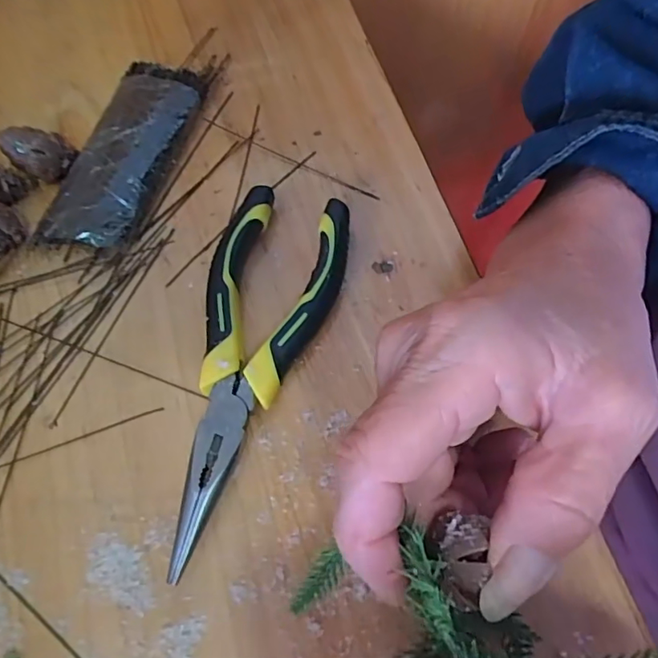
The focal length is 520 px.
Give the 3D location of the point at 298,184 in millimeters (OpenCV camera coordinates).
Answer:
(-15, -71, 257)

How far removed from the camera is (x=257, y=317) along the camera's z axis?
228mm

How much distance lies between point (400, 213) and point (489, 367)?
140 millimetres

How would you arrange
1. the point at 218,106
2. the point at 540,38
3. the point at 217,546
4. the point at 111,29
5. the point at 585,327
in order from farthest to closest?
the point at 540,38 > the point at 111,29 > the point at 218,106 > the point at 217,546 > the point at 585,327

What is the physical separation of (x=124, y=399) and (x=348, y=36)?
0.229m

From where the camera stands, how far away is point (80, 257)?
239mm

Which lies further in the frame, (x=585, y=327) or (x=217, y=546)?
(x=217, y=546)

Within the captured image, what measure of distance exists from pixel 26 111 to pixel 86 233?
0.346ft

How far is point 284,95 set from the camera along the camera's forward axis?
0.917 ft

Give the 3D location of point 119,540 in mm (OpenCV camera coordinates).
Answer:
(-77, 78, 193)

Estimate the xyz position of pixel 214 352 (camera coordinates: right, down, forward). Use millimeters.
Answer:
(-45, 9, 206)

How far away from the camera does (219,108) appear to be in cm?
27.4

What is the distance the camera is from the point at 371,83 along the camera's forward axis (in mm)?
280

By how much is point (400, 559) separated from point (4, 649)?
148 millimetres

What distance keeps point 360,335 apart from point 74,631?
5.97 inches

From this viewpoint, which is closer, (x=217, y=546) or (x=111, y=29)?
(x=217, y=546)

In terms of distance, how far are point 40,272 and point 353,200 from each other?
5.84 inches

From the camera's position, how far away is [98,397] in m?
0.215

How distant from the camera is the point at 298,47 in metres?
0.294

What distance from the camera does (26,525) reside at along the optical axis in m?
0.195

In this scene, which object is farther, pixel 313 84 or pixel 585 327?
pixel 313 84

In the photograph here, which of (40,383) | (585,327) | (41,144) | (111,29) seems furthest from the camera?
(111,29)

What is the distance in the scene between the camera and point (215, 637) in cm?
18.1
